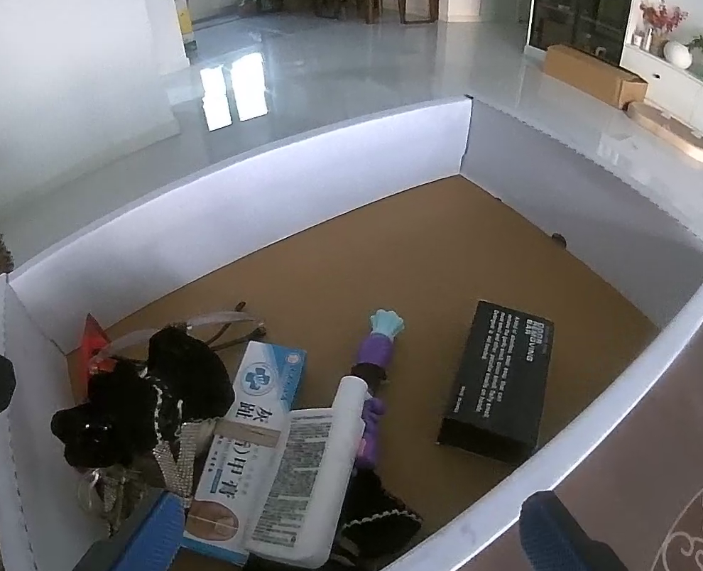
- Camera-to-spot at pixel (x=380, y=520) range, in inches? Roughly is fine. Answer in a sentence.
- In this image, the depth of the spot at pixel (x=380, y=520) is roughly 8in.
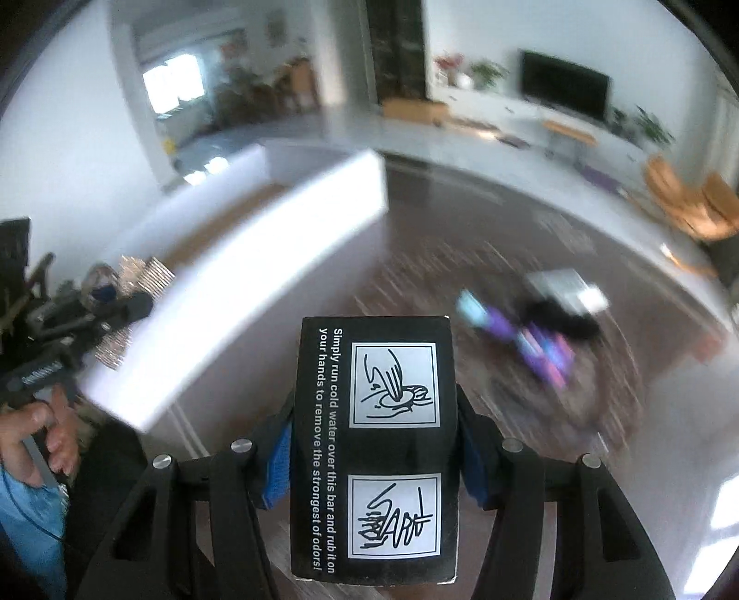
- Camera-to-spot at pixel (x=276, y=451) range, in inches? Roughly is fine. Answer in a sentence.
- In this image, the depth of the spot at pixel (x=276, y=451) is roughly 3in.
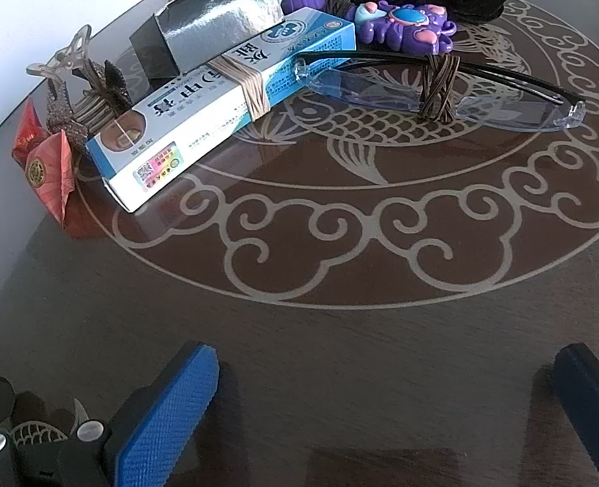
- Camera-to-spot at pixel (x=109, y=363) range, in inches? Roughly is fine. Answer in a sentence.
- In this image, the depth of the spot at pixel (x=109, y=363) is roughly 5in.
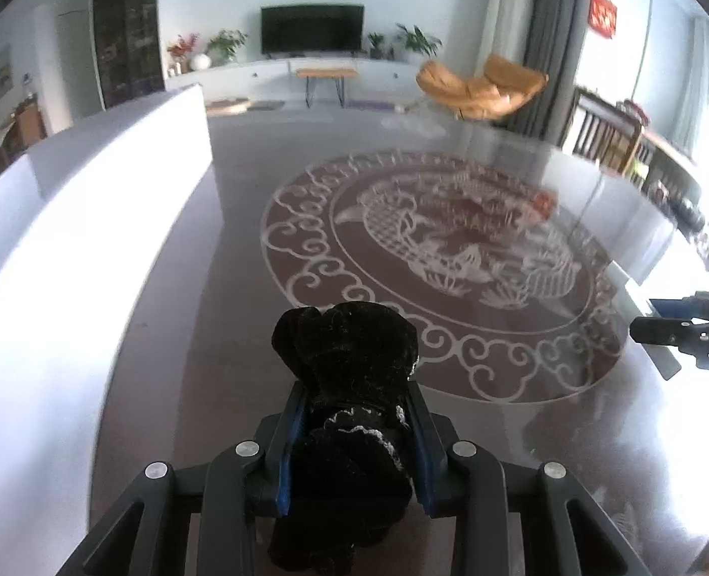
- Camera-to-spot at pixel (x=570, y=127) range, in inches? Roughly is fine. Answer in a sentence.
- In this image, the depth of the spot at pixel (x=570, y=127) is roughly 69in.
